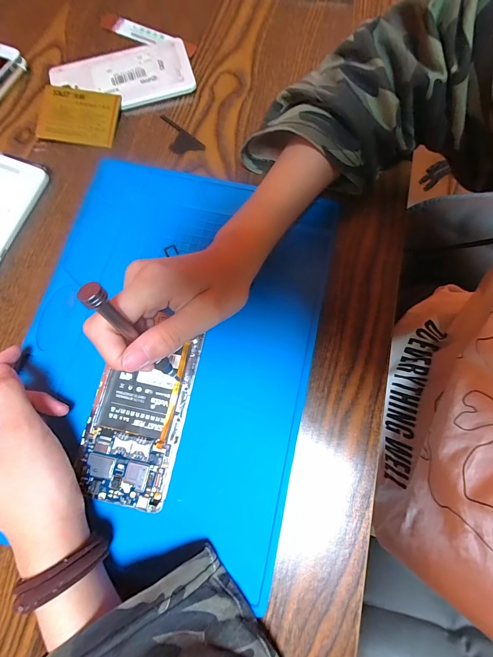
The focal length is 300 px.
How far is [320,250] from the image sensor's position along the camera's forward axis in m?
0.268

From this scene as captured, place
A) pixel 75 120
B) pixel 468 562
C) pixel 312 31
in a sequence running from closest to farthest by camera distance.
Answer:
pixel 468 562 → pixel 75 120 → pixel 312 31

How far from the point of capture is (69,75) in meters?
0.313

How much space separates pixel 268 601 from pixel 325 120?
34.4cm

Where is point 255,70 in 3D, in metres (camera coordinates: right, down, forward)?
(0.009, -0.271, 0.319)

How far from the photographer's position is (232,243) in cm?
22.3

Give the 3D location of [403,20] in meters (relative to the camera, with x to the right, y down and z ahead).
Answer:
(0.118, -0.231, 0.228)

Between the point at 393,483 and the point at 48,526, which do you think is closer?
the point at 48,526

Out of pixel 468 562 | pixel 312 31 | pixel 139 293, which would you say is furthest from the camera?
pixel 312 31

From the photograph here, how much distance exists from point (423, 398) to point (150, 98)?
17.81 inches

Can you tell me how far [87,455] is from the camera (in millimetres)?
219

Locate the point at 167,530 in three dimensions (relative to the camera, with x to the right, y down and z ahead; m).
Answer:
(-0.055, 0.141, 0.212)

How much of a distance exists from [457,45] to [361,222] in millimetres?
125

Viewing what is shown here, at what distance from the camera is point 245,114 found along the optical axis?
1.001ft

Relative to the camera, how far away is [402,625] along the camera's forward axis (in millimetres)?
362

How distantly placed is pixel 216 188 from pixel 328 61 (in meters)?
0.140

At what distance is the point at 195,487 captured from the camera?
0.221 metres

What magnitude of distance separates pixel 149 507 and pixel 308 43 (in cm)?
47.6

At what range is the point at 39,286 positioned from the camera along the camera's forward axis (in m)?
0.263

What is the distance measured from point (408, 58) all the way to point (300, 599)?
385 millimetres

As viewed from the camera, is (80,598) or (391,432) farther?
(391,432)

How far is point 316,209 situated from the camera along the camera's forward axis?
273mm

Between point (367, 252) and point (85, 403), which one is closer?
point (85, 403)
